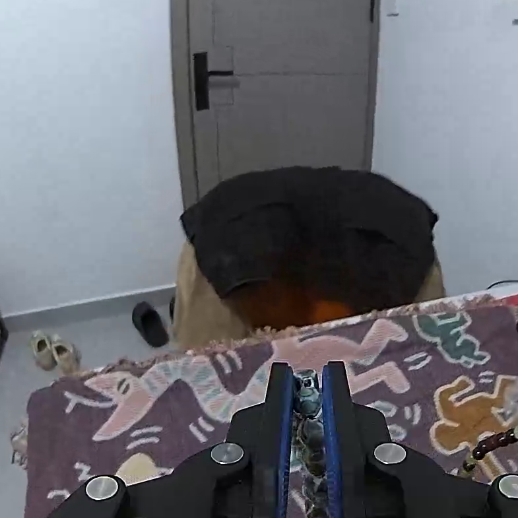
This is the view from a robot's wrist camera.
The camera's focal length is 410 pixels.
Query: Would you say the black garment at (x=350, y=237) is narrower than 10 centimeters? (yes/no)
Result: No
Query: Compared with the patterned purple cloth at (x=438, y=374), is the black garment at (x=350, y=237) on the right or the left in the picture?
Result: Left
Query: Which direction on screen, down or up, brings the black garment at (x=350, y=237) to the patterned purple cloth at (x=438, y=374)?
Result: Down
